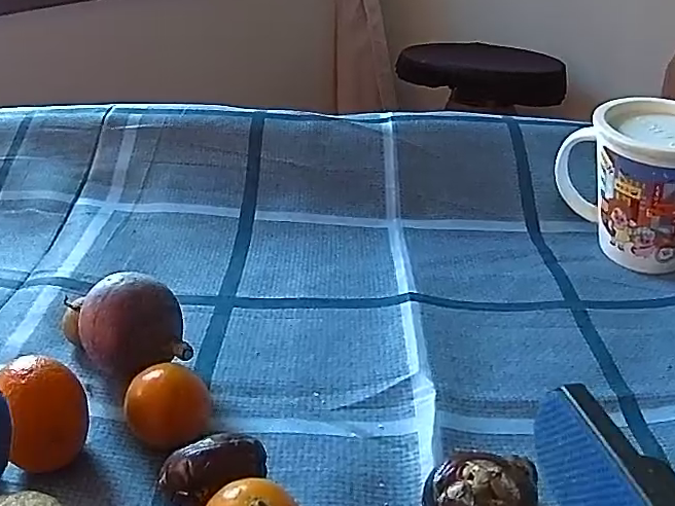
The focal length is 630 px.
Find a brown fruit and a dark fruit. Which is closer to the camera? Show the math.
Brown fruit: pixel (130, 324), depth ≈ 27.0 cm
Dark fruit: pixel (478, 501), depth ≈ 18.9 cm
Depths: 18.9 < 27.0
Answer: dark fruit
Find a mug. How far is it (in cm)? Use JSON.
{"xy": [655, 148], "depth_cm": 32.9}
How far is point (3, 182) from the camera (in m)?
0.48
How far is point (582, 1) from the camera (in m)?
2.12
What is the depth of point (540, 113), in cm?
228.5
